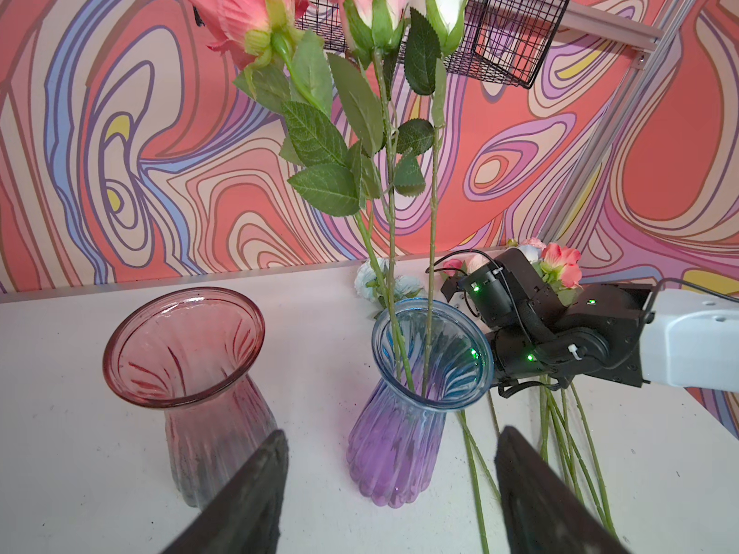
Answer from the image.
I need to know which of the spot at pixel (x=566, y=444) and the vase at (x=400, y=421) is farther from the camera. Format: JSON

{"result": "spot at pixel (x=566, y=444)"}

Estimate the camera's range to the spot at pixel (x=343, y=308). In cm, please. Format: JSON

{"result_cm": 56.8}

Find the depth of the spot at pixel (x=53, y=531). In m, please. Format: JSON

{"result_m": 0.320}

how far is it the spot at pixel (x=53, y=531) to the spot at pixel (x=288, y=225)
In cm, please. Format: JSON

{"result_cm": 45.0}

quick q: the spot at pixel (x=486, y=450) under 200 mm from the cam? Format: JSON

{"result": false}

